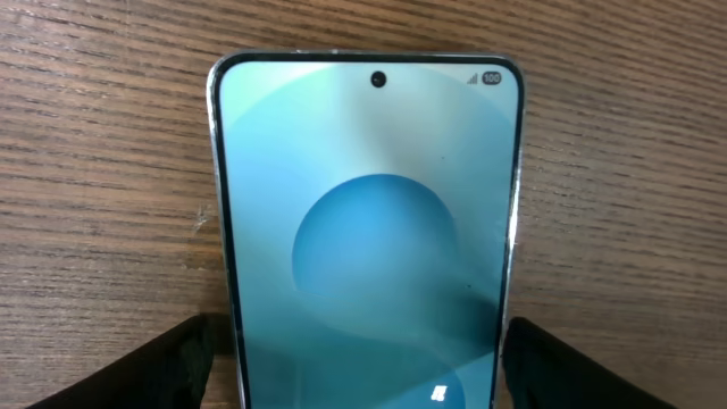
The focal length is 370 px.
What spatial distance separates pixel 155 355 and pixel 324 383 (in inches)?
1.57

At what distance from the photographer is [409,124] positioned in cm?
7.8

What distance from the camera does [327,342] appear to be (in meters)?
0.088

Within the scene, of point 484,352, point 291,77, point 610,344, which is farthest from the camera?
point 610,344

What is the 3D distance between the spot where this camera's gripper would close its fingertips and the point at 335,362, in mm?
9

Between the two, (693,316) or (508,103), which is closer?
(508,103)

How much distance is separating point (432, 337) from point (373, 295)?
20 millimetres

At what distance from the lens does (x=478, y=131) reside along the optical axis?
80mm

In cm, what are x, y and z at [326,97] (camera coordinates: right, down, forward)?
(-0.8, -2.2, 7.5)

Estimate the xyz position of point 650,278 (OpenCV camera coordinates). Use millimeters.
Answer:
(96, 25, 122)

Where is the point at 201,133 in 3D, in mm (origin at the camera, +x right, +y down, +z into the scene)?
(-37, -16, 83)

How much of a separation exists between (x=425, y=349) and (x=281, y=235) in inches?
1.81

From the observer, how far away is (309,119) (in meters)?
0.075

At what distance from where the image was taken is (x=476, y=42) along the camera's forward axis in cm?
8.9

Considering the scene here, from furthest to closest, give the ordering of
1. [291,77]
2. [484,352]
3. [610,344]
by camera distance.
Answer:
[610,344] > [484,352] > [291,77]

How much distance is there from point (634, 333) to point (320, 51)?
139mm

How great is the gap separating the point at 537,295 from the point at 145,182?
0.114m

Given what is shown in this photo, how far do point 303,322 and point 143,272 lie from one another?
4.2 centimetres

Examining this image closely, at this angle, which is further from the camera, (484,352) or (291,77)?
(484,352)

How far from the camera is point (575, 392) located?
66 millimetres

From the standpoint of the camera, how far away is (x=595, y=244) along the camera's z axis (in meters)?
0.114

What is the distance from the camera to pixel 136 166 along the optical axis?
83 mm

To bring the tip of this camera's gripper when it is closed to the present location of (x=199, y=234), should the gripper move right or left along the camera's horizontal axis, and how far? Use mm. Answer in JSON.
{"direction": "left", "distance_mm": 39}

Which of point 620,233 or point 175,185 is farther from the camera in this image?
point 620,233

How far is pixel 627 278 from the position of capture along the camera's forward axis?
0.120m

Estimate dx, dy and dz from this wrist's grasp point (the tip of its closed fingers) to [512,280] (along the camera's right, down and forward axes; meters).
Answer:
(0.046, -0.011, 0.016)

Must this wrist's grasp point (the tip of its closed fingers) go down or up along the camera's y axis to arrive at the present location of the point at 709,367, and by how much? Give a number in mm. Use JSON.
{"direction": "down", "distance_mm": 29}
